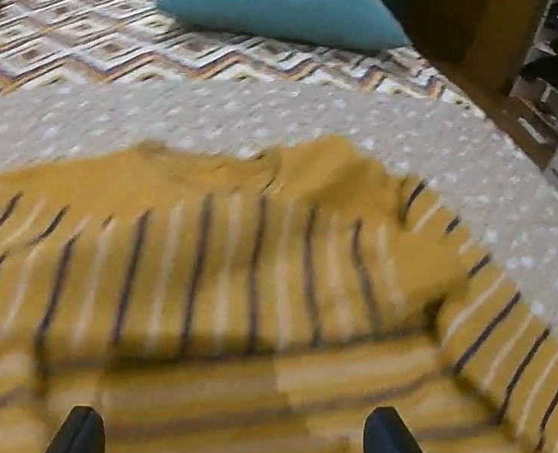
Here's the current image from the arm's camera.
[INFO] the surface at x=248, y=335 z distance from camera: 28 cm
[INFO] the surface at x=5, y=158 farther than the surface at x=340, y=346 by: 9 cm
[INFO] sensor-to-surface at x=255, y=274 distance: 32 cm
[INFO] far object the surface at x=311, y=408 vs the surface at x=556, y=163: The surface at x=556, y=163
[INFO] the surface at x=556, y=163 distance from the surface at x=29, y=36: 194 cm
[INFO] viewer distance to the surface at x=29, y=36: 66 cm
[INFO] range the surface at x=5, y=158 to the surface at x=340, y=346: 35 cm
